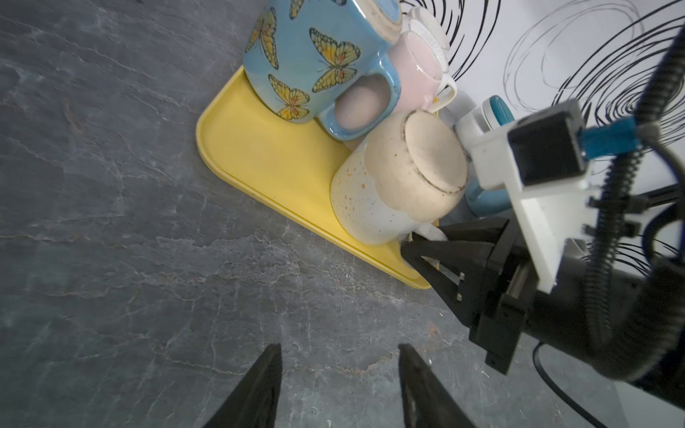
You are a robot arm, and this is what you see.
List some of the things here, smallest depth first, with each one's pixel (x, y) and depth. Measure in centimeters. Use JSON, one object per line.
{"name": "blue butterfly mug", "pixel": [300, 55], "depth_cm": 17.3}
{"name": "pink mug", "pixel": [421, 76], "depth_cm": 20.9}
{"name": "yellow tray", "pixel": [290, 168], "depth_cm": 21.9}

